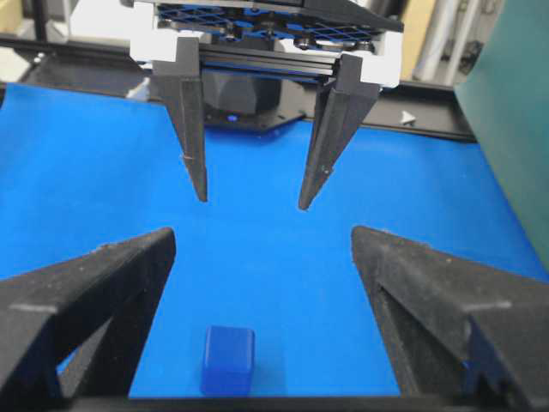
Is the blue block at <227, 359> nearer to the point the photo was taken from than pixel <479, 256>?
yep
